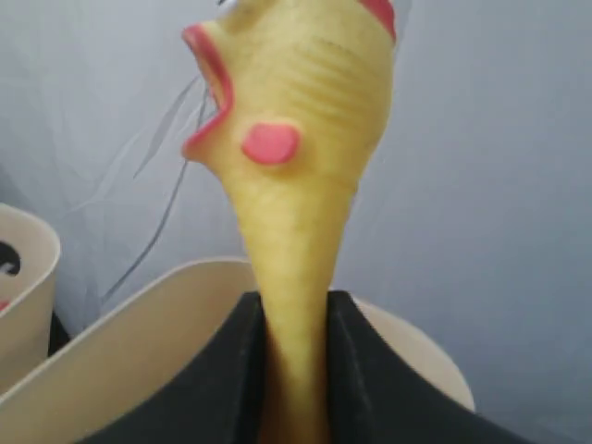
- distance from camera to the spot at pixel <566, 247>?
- It's roughly 33.6 cm from the lens.
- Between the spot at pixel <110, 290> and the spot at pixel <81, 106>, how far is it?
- Somewhere around 20.0 cm.
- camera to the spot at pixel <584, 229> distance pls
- Close to 32.8 cm.
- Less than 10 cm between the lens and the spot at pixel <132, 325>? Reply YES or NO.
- NO.
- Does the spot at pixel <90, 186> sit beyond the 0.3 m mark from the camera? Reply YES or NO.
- YES.
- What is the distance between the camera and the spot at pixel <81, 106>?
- It's 41.3 cm away.
